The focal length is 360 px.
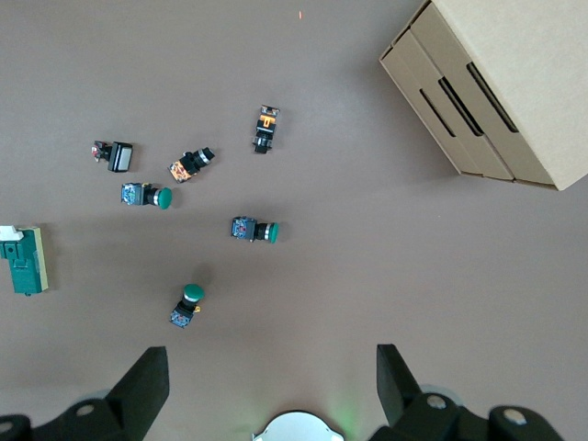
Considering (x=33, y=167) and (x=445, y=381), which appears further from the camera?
(x=445, y=381)

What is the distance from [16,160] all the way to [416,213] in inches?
28.41

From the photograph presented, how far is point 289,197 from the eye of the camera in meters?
0.633

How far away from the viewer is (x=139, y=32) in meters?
0.584

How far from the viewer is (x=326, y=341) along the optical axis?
68.9 centimetres

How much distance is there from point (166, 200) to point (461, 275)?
1.804 ft

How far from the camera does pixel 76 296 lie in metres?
0.680

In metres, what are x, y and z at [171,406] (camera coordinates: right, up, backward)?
(-0.257, -0.380, -0.725)

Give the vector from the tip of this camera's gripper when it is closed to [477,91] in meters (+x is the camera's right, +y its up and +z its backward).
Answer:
(0.206, 0.201, -0.217)

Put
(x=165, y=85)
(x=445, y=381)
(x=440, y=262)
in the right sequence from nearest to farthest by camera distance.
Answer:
(x=165, y=85) < (x=440, y=262) < (x=445, y=381)

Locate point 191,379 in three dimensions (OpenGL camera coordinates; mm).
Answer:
(-211, -318, -711)

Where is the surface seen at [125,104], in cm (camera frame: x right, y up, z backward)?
(-29.3, 20.2, -60.7)

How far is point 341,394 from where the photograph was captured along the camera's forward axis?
0.711 m

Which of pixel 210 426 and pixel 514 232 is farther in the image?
pixel 210 426

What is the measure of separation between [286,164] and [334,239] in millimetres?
160

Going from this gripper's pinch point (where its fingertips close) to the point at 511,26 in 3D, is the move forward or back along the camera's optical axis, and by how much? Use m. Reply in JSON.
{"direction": "forward", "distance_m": 0.177}

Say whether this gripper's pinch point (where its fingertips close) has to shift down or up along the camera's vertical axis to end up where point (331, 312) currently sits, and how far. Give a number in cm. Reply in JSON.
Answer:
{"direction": "down", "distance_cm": 11.3}

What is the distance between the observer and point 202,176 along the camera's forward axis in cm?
62.9

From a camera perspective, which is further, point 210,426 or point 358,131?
point 210,426

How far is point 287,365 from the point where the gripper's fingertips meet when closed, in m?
0.581

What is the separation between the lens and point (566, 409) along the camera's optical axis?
70.6 centimetres

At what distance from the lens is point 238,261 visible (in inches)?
25.94

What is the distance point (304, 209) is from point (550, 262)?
0.462m

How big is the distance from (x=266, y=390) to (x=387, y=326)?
274mm

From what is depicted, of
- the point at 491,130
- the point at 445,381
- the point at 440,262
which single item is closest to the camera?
the point at 491,130

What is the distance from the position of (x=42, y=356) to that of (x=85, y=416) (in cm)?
78.5

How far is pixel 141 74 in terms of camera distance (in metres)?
0.597
